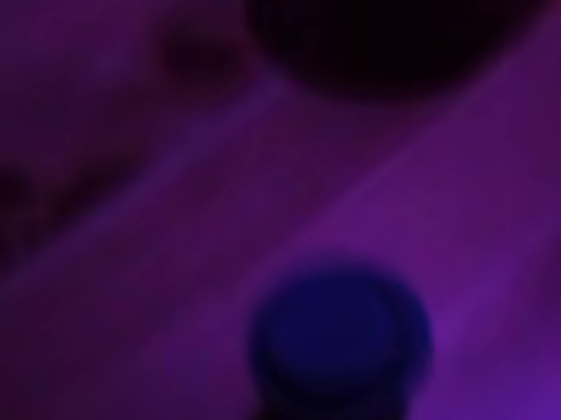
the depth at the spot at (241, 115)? About 0.284 metres
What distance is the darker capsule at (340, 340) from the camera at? About 0.183 metres
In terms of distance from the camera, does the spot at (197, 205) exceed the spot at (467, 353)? Yes
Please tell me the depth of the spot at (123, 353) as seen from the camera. About 0.239 metres
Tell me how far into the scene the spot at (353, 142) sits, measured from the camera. About 0.271 metres
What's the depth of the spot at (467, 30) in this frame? About 0.278 metres
